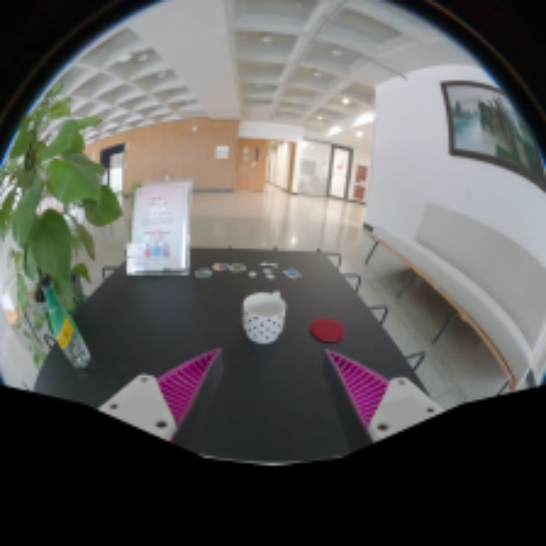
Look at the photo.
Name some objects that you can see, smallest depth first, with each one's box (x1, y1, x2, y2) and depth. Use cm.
1. white polka dot mug: [244, 292, 288, 344]; 49.9 cm
2. red round coaster: [310, 317, 346, 344]; 50.3 cm
3. acrylic sign holder: [127, 180, 193, 275]; 64.7 cm

